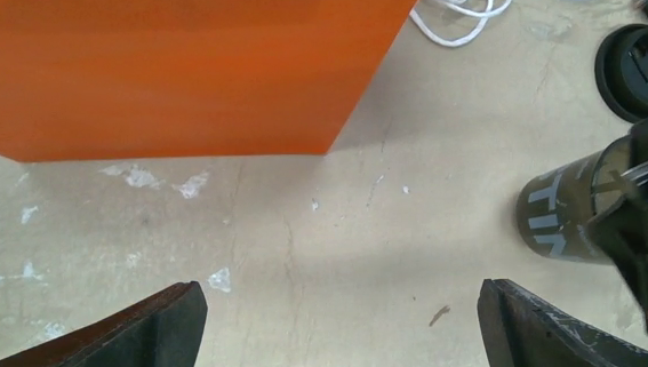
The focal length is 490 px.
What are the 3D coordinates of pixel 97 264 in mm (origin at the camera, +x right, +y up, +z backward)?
(-152, -55, -345)

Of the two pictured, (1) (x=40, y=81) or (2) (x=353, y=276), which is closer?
(1) (x=40, y=81)

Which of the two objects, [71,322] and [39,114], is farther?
[71,322]

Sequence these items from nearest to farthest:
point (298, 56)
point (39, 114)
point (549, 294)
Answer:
point (298, 56), point (39, 114), point (549, 294)

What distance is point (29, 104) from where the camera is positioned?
0.741 feet

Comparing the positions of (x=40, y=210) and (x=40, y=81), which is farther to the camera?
(x=40, y=210)

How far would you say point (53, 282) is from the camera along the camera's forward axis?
0.340 meters

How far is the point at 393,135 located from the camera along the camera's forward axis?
1.249ft

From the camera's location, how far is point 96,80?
0.202 metres

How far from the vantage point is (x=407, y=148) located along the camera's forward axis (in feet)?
1.249

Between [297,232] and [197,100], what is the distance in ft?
0.508

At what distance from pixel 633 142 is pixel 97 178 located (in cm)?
32.4

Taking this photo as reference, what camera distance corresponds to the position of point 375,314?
36.1 cm

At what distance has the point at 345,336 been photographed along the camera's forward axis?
35.7cm

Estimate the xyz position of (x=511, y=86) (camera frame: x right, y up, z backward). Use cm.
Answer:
(15.6, 8.1, -39.8)

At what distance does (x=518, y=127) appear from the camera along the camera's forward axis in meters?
0.394

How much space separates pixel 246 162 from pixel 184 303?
23.7 cm

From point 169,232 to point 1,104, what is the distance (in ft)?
0.488

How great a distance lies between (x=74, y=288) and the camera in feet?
1.120

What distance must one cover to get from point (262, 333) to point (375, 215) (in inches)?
4.68

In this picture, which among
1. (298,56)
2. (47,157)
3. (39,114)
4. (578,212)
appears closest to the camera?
(298,56)

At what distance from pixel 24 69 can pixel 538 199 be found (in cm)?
30.4

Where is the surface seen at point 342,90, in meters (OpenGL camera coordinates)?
(0.009, 0.043, -0.231)
